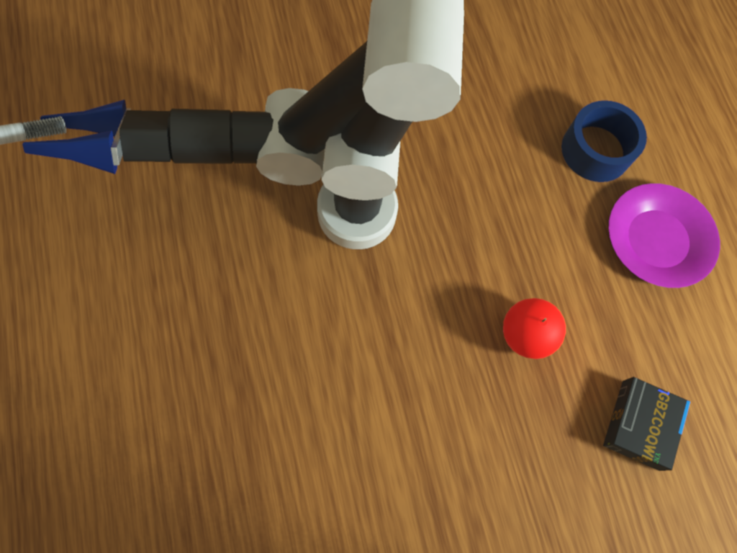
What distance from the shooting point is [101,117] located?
0.724 m

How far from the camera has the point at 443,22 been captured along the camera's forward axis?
1.568 feet

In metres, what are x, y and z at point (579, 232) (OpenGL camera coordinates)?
(0.278, 0.058, -0.827)

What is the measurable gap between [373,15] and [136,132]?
311 mm

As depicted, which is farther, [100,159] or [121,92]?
[121,92]

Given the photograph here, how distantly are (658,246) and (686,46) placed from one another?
336 mm

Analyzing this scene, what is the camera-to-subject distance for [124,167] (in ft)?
2.695

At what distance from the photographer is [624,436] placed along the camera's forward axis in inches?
28.08

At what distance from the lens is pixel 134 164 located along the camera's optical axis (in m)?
0.823

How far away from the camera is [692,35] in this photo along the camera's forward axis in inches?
37.04

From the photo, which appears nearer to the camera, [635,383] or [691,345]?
[635,383]

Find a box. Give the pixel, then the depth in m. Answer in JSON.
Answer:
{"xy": [647, 424], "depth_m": 0.719}

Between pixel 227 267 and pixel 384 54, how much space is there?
39.8 centimetres

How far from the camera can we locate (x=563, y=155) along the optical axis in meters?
0.860

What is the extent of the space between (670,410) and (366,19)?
0.663 metres

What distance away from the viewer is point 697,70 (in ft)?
3.021

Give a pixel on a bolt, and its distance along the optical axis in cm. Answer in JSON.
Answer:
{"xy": [31, 129], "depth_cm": 69.0}

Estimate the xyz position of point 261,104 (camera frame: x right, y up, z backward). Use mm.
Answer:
(-147, 237, -863)
